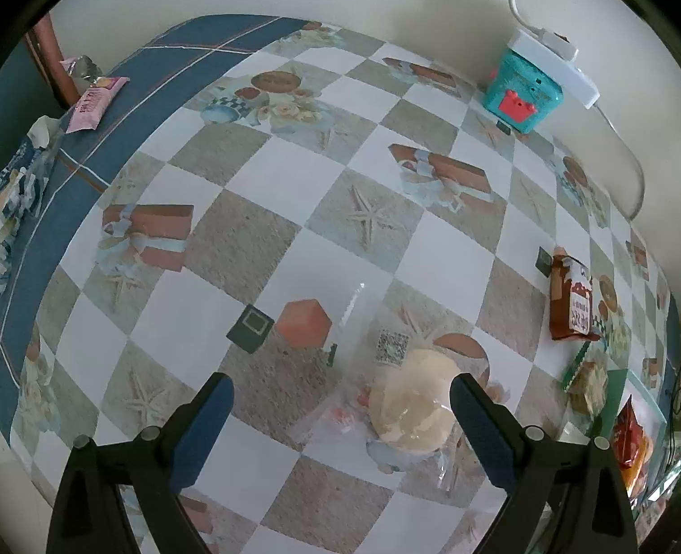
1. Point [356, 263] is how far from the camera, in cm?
17.4 centimetres
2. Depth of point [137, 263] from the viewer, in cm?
15.5 centimetres
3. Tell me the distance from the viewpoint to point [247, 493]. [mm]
122 millimetres
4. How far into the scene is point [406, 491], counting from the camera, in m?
0.133 metres
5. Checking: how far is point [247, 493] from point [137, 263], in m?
0.168 metres
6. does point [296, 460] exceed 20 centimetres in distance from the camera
no
